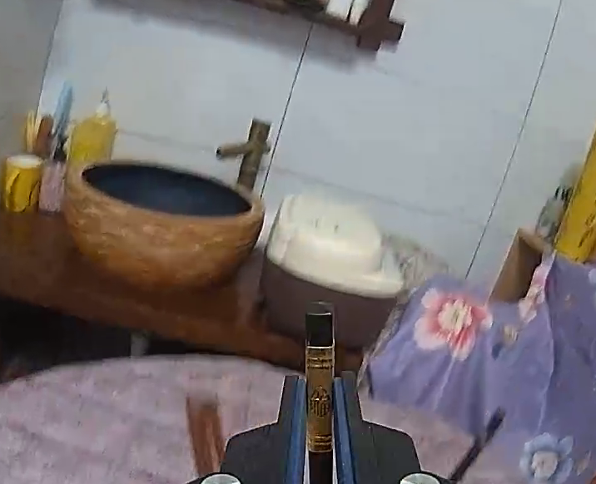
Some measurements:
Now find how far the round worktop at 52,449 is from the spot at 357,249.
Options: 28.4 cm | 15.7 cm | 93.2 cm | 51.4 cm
51.4 cm

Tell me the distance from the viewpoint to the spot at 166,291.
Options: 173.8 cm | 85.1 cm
85.1 cm

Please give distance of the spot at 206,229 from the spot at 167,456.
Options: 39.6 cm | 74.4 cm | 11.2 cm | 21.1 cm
39.6 cm

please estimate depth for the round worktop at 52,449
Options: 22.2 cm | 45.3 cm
45.3 cm

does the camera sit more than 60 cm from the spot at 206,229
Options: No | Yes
Yes

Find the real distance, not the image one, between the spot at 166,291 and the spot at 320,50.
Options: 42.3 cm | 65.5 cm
65.5 cm

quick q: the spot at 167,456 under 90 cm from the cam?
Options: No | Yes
Yes

